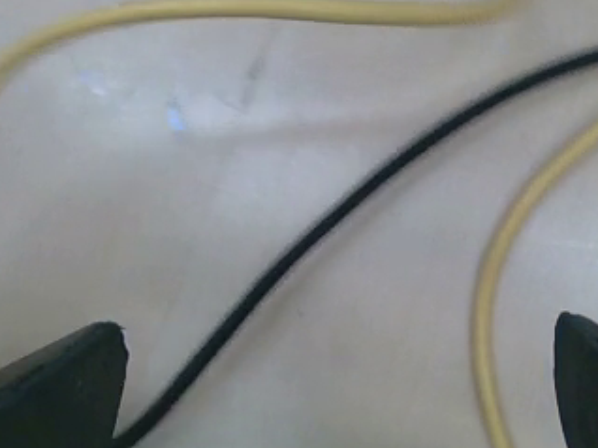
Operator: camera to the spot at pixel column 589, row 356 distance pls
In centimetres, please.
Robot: Its depth is about 12.2 centimetres.
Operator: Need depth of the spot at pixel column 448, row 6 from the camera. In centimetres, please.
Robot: 27.3 centimetres.
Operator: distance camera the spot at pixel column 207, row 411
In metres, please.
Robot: Close to 0.275 metres.
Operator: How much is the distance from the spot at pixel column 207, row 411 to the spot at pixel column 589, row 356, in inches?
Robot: I get 7.1 inches.
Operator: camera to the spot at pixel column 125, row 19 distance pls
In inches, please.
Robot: It's about 11.4 inches away.
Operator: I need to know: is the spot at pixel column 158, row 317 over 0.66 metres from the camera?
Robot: No
